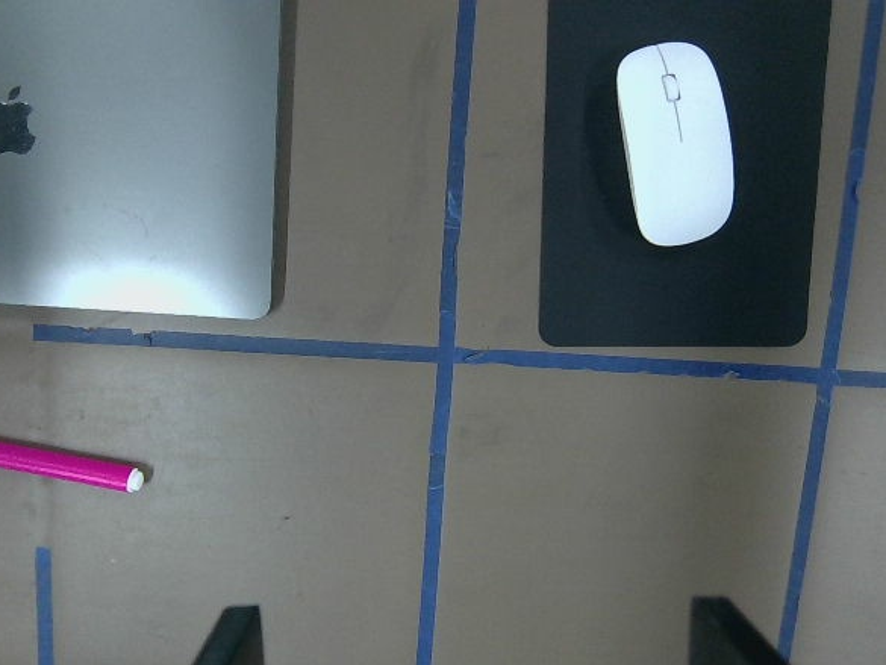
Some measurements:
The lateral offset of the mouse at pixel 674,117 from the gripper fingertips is 12.9 cm right.
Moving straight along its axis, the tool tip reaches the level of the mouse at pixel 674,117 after 25.1 cm.
